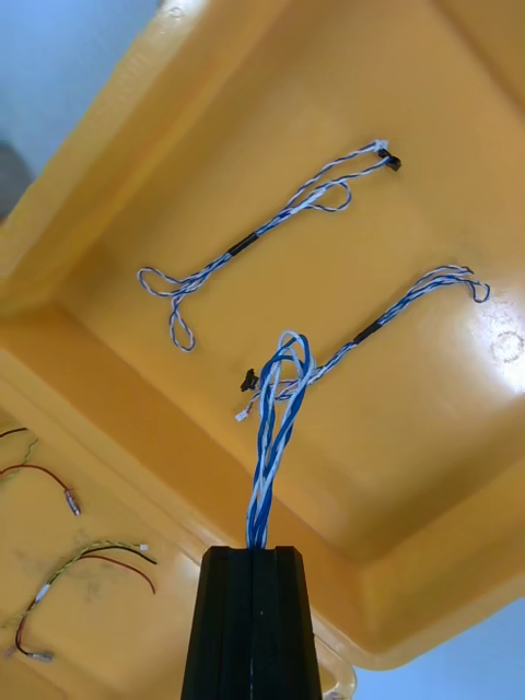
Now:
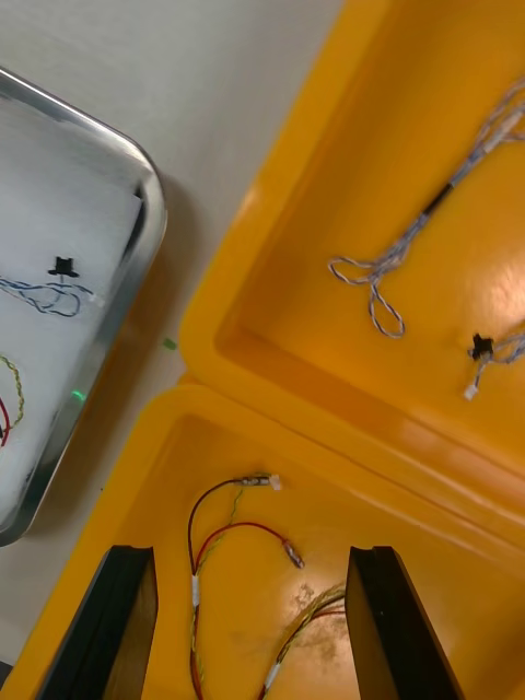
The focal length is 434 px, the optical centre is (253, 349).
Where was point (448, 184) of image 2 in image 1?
[254, 232]
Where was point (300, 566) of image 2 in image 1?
[76, 513]
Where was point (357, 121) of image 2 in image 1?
[187, 150]
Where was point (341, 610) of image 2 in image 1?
[109, 558]
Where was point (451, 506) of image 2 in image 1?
[160, 504]
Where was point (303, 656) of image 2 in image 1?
[71, 584]
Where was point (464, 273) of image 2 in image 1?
[256, 313]
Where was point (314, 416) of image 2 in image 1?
[56, 402]
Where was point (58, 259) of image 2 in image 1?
out of view
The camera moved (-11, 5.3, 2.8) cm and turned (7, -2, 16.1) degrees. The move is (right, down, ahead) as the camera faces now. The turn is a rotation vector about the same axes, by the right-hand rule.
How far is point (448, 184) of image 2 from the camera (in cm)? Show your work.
Same point in image 1: (254, 232)
Lens distortion: small
Without the rotation = (254, 232) rotated by (-7, 2, -16.1) degrees = (244, 289)
Disparity in x = 244 - 448 = -204 px
Pixels from centre = 244 - 253 = -9 px
Depth = (focal length · move right - pixels from centre · move ahead) / disparity = (434 · (-11) - (-9) · 2.8) / (-204) = (-4774 - (-25.2)) / (-204) = -4748.8 / (-204) = 23.3 cm
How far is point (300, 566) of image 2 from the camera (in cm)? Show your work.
Same point in image 1: (76, 513)
Lens distortion: small
Without the rotation = (76, 513) rotated by (-7, 2, -16.1) degrees = (145, 618)
Disparity in x = 145 - 300 = -155 px
Pixels from centre = 145 - 253 = -108 px
Depth = (focal length · move right - pixels from centre · move ahead) / disparity = (434 · (-11) - (-108) · 2.8) / (-155) = (-4774 - (-302.4)) / (-155) = -4471.6 / (-155) = 28.8 cm
